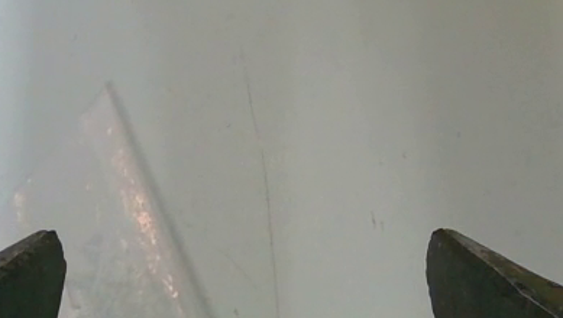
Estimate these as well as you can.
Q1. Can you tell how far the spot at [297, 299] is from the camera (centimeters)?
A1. 35.6 cm, roughly.

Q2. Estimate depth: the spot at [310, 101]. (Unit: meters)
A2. Maybe 0.375 m.

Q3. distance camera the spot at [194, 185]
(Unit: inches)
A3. 16.3 in or so.

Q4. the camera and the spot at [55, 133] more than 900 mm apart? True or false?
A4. False

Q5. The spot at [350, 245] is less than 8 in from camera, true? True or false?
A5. False

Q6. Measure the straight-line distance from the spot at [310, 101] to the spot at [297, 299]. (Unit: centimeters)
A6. It's about 11.7 cm.

